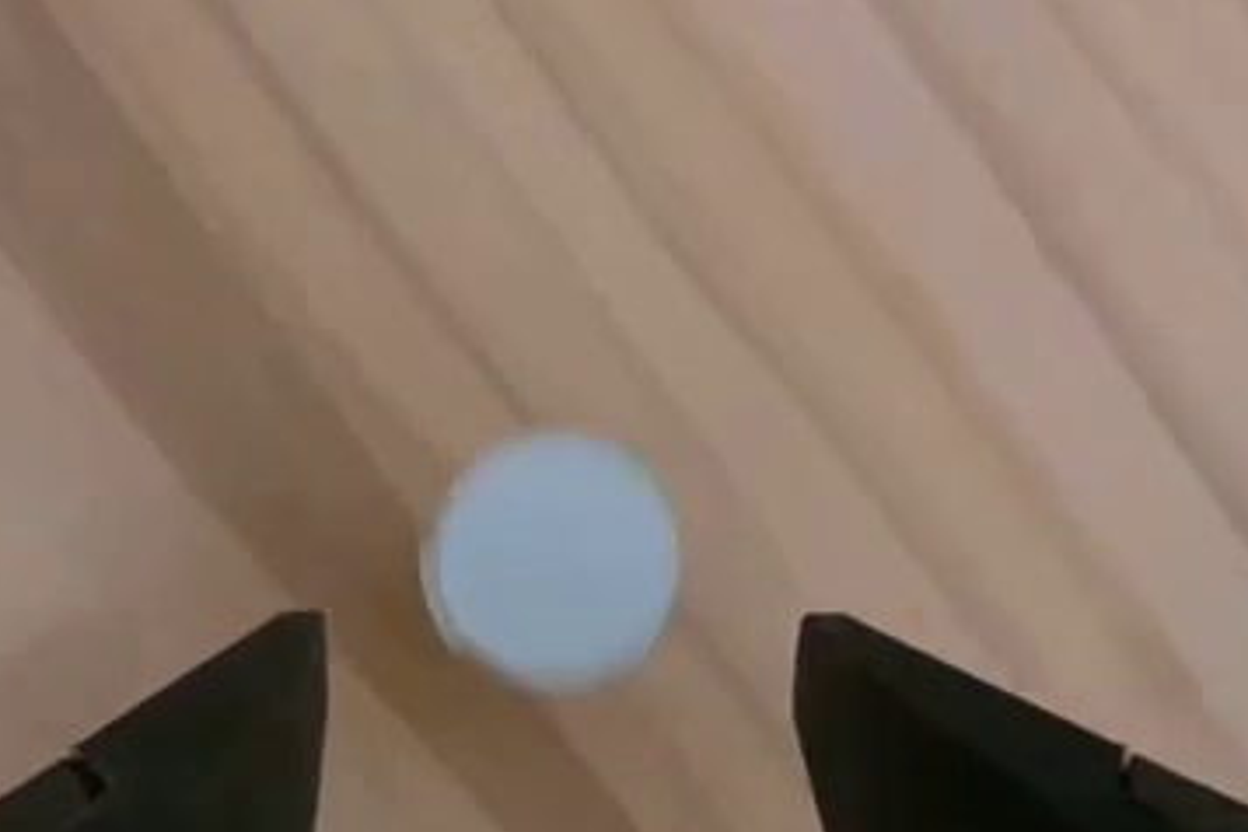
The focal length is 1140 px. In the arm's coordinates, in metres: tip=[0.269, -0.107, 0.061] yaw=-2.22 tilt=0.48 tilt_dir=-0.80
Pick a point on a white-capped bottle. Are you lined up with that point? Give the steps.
White-capped bottle: pixel (547, 564)
Where the gripper would land: (564, 655)
Offset right in the image ≈ -0.002 m
Offset up in the image ≈ 0.009 m
Image right, in the arm's axes = (cos(yaw), sin(yaw)) = (cos(-2.22), sin(-2.22)) = (-0.605, -0.797)
Image up, in the arm's axes = (-sin(yaw), cos(yaw)) = (0.797, -0.605)
Move = offset right × image right + offset up × image up = -0.002 × (-0.605, -0.797) + 0.009 × (0.797, -0.605) = (0.008, -0.004) m
New position = tip + move = (0.269, -0.107) + (0.008, -0.004) = (0.277, -0.111) m
Distance to move = √(0.008² + (-0.004)²) = 0.009 m
Lined up (within 0.02 m)? 0.009 < 0.02, so yes
